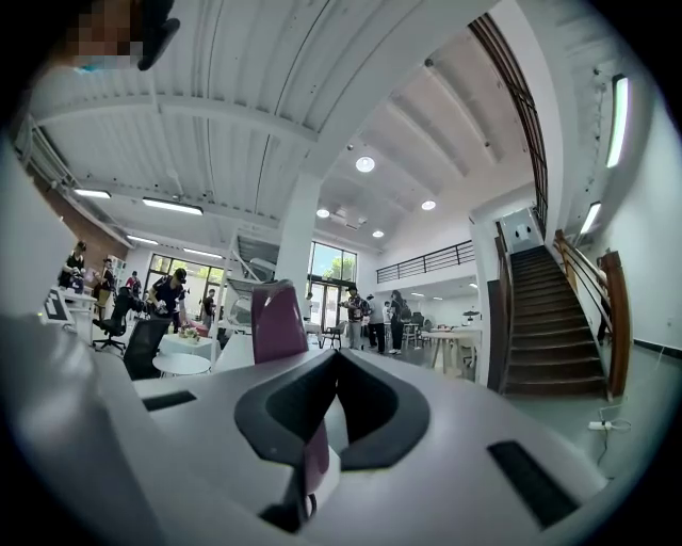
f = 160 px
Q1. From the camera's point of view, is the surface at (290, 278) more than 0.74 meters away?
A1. yep

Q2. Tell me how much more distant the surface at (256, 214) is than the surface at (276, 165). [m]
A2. 1.05 meters

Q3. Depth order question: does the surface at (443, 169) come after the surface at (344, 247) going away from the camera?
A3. nope

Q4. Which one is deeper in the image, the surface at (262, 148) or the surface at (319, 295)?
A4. the surface at (319, 295)

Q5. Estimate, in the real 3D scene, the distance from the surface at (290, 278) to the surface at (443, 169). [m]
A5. 6.66 meters

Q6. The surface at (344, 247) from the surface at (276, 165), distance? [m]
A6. 6.02 meters

